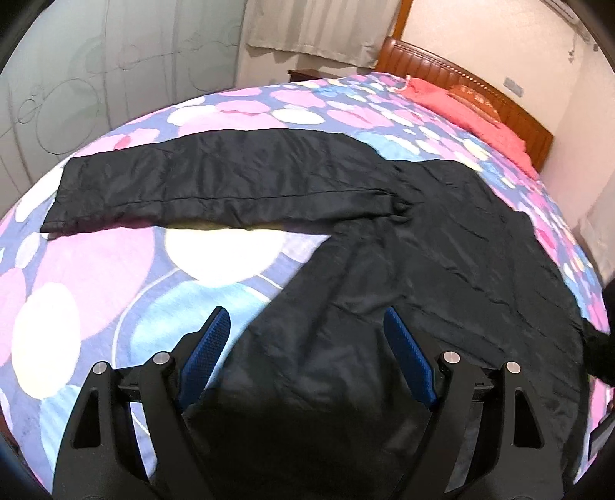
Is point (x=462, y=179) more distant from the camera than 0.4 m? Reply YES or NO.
NO

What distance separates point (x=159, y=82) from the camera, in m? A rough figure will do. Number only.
1.15

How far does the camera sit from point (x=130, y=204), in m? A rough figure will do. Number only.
0.16

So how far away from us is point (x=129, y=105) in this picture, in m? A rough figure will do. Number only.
1.05

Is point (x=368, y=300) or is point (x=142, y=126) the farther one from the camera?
point (x=142, y=126)

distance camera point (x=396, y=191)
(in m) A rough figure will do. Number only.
0.22

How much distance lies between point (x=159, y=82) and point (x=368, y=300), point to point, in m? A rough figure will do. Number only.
1.95

